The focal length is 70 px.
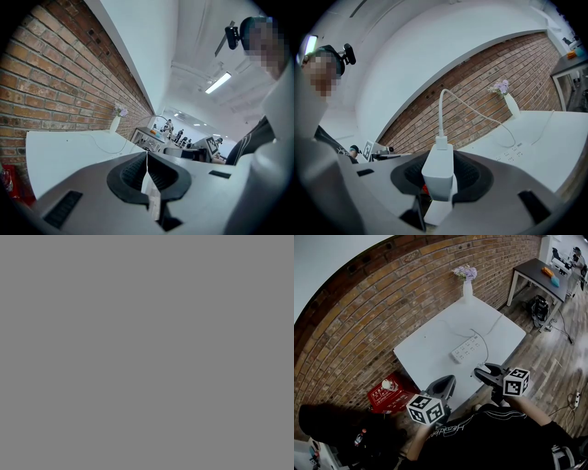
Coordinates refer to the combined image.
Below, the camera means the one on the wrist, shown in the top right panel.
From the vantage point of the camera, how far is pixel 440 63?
0.508 metres

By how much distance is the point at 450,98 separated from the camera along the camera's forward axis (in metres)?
0.652

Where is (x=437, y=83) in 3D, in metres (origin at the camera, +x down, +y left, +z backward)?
(-0.352, 0.050, -0.679)

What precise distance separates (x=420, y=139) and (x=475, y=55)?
1.102 m

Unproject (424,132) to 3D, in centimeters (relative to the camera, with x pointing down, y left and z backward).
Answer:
(17.8, 19.5, -76.5)

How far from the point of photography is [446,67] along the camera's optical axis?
52.4 centimetres

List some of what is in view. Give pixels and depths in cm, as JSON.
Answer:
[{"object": "boxy white charger", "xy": [439, 171], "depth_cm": 6.6}]

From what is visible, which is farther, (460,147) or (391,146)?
(391,146)

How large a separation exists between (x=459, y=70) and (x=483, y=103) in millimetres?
387

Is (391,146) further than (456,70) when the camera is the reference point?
Yes

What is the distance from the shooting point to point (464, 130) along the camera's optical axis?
0.635 metres

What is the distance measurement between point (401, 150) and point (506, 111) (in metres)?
1.401

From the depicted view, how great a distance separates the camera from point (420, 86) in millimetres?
580

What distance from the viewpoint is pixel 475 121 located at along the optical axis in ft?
1.969

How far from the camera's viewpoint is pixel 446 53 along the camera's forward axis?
482 mm

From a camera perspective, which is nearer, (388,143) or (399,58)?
(399,58)

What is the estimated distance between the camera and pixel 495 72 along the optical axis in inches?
19.78

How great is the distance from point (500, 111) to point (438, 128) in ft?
2.045
